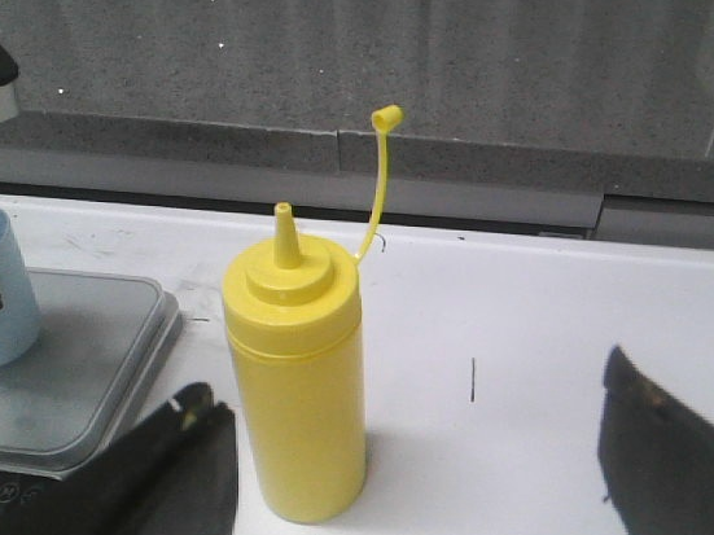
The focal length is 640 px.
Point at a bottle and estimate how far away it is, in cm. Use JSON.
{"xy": [290, 289], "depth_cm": 26.3}
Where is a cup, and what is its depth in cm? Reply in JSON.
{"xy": [13, 310], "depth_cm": 36.3}
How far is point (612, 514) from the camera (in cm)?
36.9
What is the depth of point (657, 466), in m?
0.091
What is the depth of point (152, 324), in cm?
42.8
